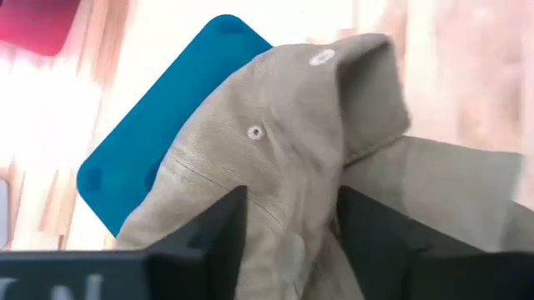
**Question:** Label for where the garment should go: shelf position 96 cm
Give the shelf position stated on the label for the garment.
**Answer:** The shelf position on the label is 96 cm.

**Question:** wrist camera: gripper needs up or down to point at the spot seen at (x=291, y=142)?
**Answer:** up

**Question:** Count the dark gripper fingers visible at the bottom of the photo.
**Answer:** There are two dark gripper fingers.

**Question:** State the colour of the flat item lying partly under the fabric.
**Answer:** The flat item is blue.

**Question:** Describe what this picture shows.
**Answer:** A dark two-fingered gripper is positioned over a crumpled beige garment with snap buttons, which lies partly over a blue flat item on a light wooden surface.

